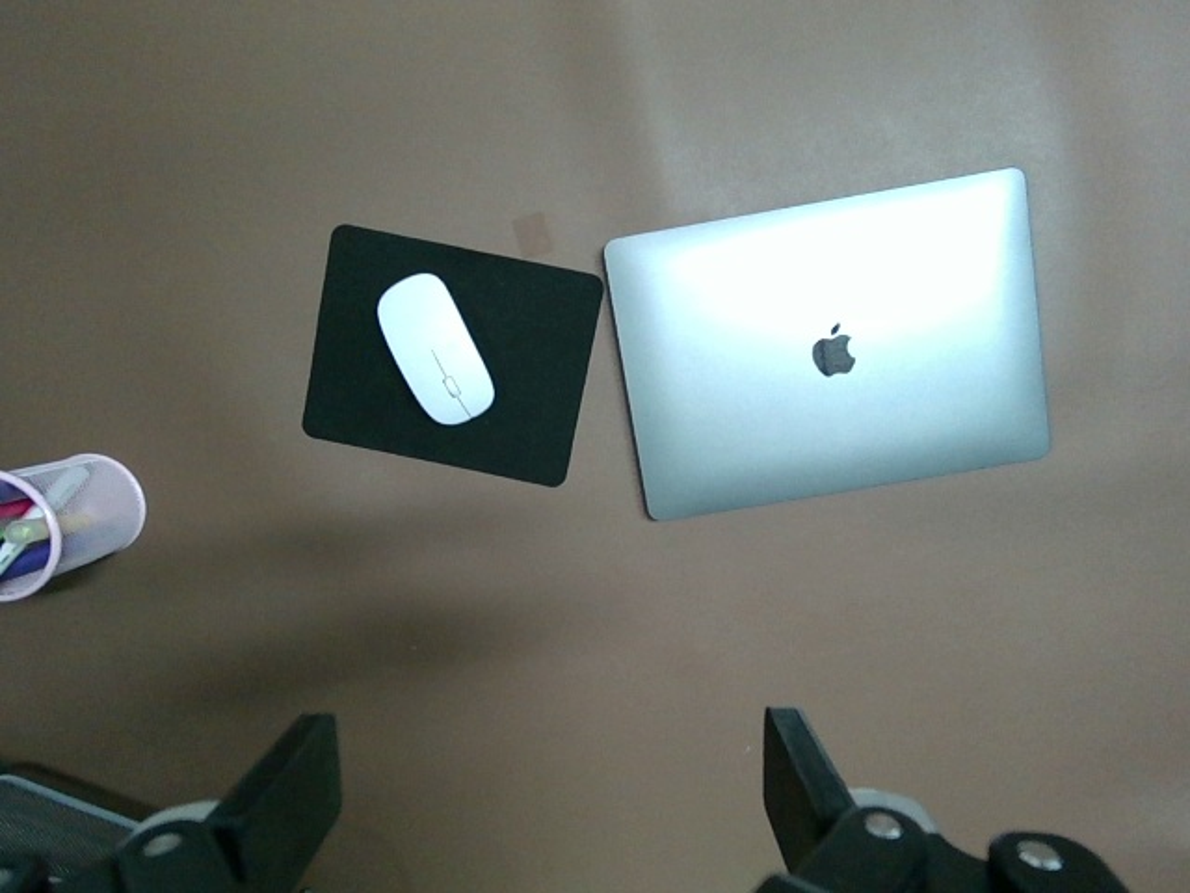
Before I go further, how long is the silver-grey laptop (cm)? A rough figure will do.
approximately 30 cm

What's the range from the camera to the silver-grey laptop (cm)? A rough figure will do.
approximately 52 cm

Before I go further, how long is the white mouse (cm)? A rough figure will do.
approximately 11 cm

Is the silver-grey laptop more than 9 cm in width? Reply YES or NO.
YES

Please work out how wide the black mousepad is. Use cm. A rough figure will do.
approximately 20 cm

